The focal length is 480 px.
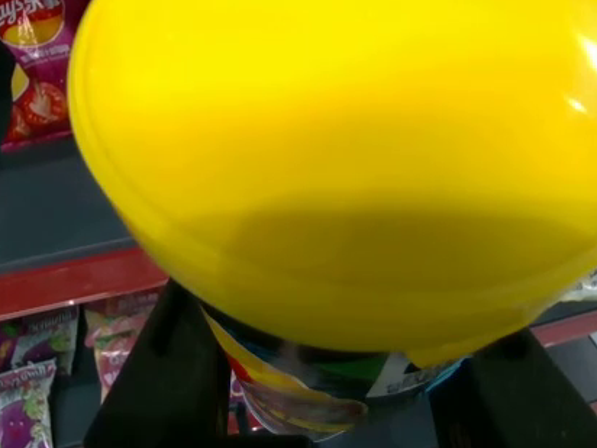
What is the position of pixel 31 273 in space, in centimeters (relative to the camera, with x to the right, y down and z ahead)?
(-22.3, 4.1, 38.2)

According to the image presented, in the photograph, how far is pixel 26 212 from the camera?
1.413ft

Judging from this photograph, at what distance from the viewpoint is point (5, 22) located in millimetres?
445

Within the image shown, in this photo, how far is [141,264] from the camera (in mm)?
396

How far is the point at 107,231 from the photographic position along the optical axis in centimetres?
40.8

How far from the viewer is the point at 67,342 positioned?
772mm

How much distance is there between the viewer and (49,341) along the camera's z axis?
78.0cm

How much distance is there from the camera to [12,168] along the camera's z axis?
48.0 centimetres

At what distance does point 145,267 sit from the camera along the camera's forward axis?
398 millimetres

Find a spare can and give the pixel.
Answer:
[373,152]

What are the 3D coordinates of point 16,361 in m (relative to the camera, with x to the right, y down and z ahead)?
(-0.463, 0.226, 0.748)
